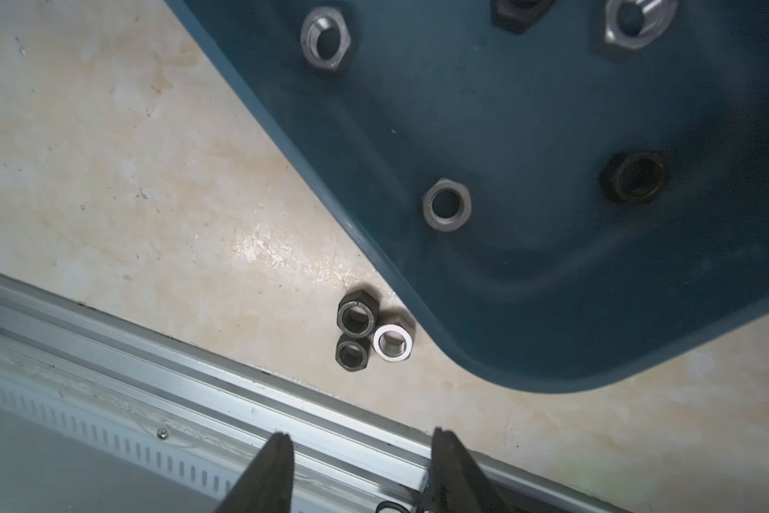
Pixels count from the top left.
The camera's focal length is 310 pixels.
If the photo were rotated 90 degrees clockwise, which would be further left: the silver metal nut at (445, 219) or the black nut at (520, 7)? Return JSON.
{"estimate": "the silver metal nut"}

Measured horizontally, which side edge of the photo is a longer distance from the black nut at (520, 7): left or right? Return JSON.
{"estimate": "left"}

